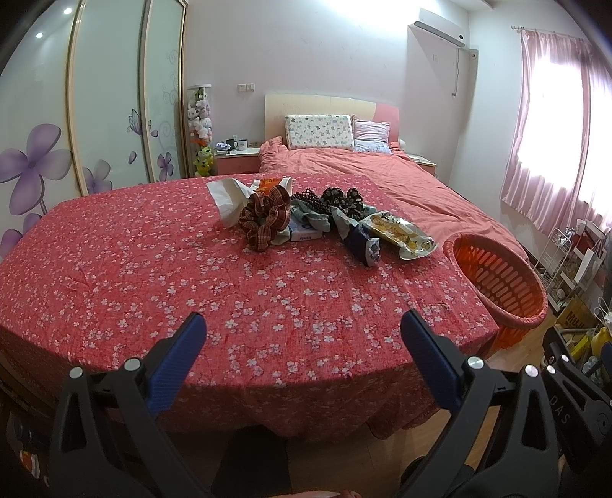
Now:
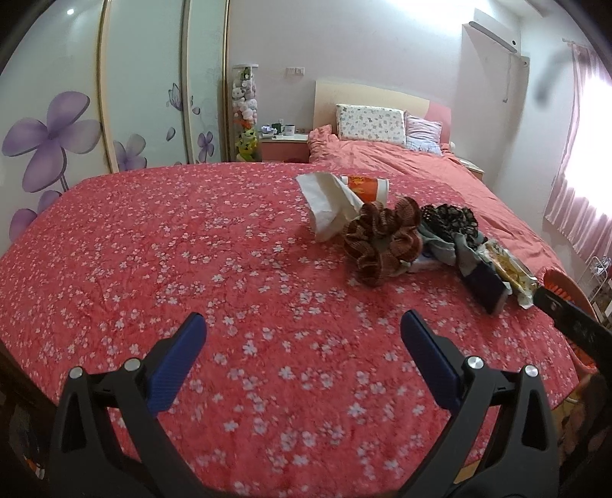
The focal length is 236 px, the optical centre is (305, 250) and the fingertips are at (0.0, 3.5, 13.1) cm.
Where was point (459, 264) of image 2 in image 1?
[338, 231]
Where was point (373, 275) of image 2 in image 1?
[255, 242]
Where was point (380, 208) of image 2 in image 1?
[261, 196]
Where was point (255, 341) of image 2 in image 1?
[175, 287]
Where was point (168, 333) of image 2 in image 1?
[126, 289]
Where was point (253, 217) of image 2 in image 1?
[187, 217]
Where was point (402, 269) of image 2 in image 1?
[283, 238]
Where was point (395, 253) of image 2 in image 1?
[268, 224]
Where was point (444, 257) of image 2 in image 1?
[318, 226]
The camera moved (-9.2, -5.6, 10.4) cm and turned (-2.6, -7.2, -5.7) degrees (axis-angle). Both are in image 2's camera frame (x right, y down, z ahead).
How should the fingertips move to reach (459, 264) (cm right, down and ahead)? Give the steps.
Match in image 1: (338, 231)
Lens distortion: too large to triangulate
Estimated depth ≈ 24.9 cm
Right of the camera ≈ 19.4 cm
Down from the camera ≈ 1.7 cm
From the fingertips = (right, down, depth) − fingertips = (19.4, 1.7, 24.9) − (0.0, 3.5, 13.1) = (19.4, -1.8, 11.8) cm
Would closing now pinch that exact spot? no
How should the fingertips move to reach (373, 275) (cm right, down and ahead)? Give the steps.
Match in image 1: (255, 242)
Lens distortion: small
Corrected for the turn = (255, 242) rotated by (2.6, 7.2, 5.7) degrees = (287, 228)
Shift in x = 287 − 373 = -86 px
Pixels from centre = 287 − 305 = -18 px
Depth = (focal length × move right − pixels from centre × move ahead) / shift = (236 × (-9.2) − (-18) × 10.4) / (-86) = (-2171.2 − (-187.2)) / (-86) = -1984 / (-86) = 23.1 cm
Right of the camera ≈ 6.9 cm
Down from the camera ≈ 2.5 cm
From the fingertips = (right, down, depth) − fingertips = (6.9, 2.5, 23.1) − (0.0, 3.5, 13.1) = (6.9, -1.0, 10.0) cm
Would closing now pinch that exact spot? no
